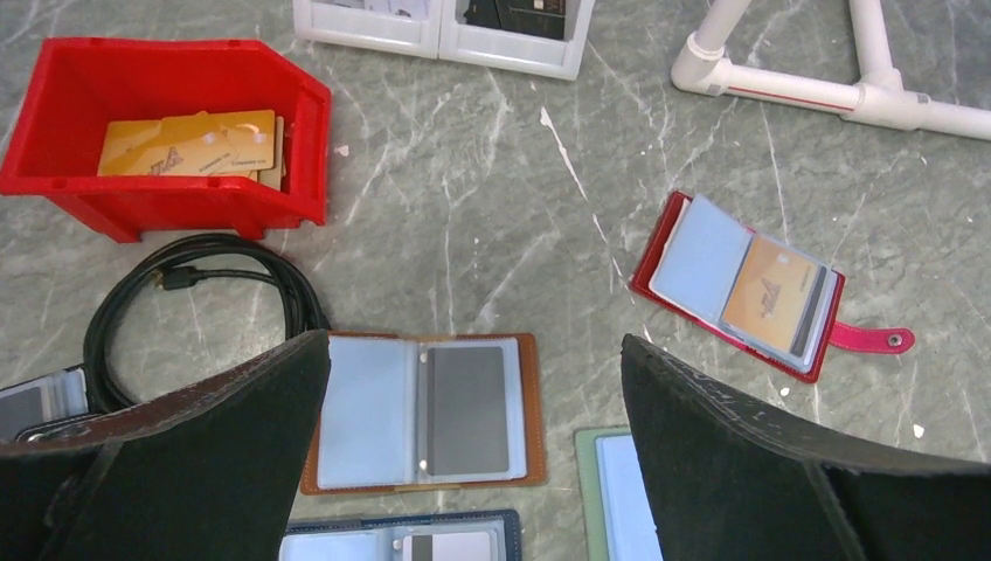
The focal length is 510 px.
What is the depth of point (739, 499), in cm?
7.8
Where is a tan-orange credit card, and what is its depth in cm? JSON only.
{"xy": [775, 279], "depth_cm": 39.9}
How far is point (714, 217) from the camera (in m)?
0.412
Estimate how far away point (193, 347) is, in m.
0.351
